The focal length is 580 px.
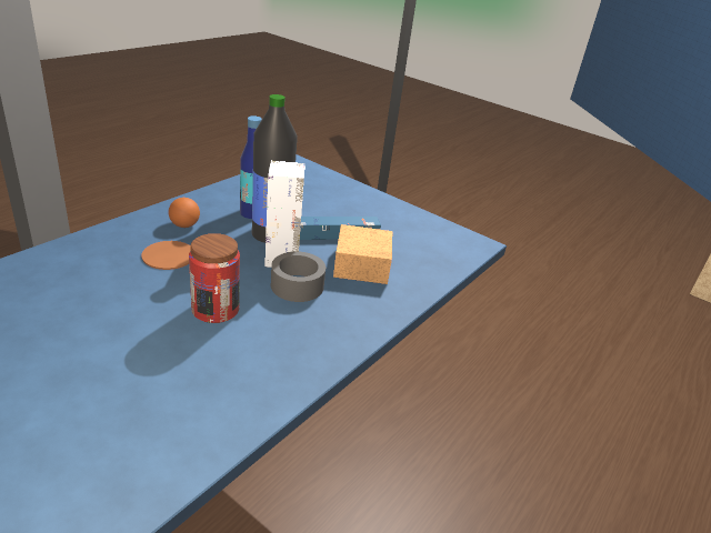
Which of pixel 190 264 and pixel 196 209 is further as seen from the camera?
pixel 196 209

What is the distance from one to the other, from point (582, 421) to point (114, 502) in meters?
1.875

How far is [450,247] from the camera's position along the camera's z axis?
4.450 feet

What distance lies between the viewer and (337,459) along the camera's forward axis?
1913mm

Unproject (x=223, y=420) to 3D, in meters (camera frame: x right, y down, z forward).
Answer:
(-0.193, 0.225, 0.855)

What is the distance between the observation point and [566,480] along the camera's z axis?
194.6cm

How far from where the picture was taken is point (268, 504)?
174.6 cm

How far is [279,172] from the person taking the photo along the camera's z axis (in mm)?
1103

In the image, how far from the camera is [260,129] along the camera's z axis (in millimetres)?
1162

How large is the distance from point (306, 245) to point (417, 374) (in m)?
1.163

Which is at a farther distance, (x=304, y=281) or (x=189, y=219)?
(x=189, y=219)

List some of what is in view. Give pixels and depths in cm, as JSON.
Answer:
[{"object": "jar", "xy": [214, 278], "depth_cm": 97.5}, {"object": "ball", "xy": [183, 212], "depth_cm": 125.0}, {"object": "box", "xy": [363, 254], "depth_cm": 116.8}]

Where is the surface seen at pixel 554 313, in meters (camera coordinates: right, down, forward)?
(0.938, 0.222, 2.749)

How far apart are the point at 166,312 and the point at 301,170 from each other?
36.4 centimetres

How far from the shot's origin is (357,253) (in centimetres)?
116.8

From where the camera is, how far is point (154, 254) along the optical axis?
1.185 metres

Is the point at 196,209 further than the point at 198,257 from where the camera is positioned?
Yes

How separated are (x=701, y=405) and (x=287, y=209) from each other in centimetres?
204.0
